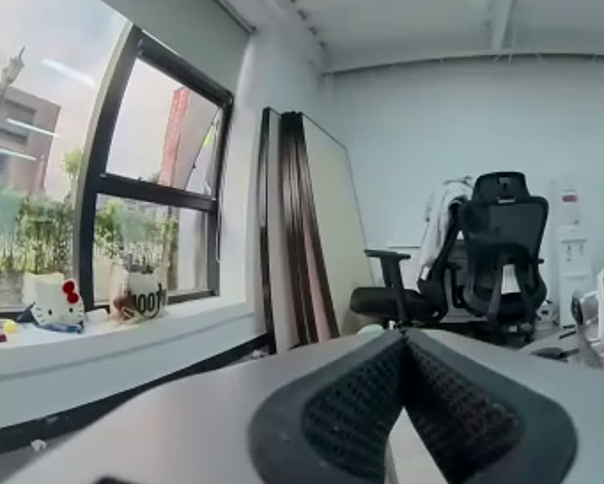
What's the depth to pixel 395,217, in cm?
It's 262 cm away.
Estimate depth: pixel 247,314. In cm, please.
Estimated at 207 cm.
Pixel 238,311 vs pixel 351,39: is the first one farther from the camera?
No
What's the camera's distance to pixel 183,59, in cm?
It's 171 cm away.
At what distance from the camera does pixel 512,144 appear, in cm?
Close to 197 cm.
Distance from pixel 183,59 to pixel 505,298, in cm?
About 264 cm apart.
